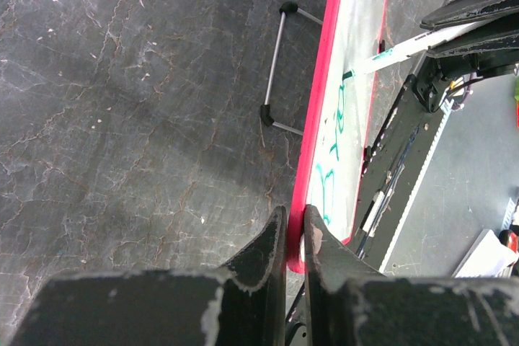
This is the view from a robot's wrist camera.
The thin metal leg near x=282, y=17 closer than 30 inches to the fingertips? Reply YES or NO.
YES

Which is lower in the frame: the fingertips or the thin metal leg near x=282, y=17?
the fingertips

